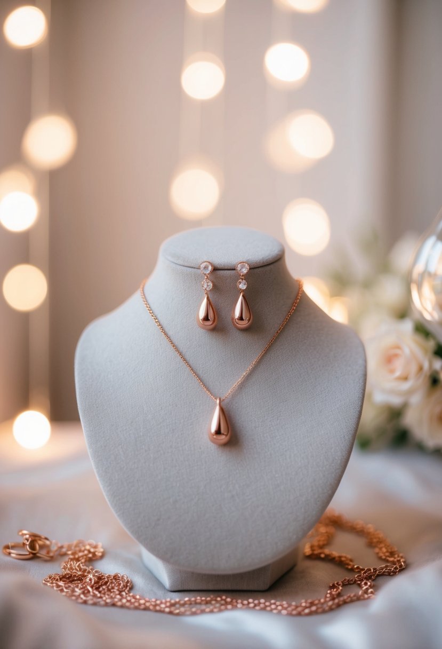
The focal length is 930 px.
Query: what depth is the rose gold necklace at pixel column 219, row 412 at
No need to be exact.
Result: 532 mm
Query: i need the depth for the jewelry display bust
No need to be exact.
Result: 542 mm
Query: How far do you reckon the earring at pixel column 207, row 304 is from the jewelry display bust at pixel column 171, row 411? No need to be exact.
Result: 66 mm
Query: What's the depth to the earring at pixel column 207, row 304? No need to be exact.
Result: 542 mm
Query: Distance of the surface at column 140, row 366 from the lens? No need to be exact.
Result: 557 mm
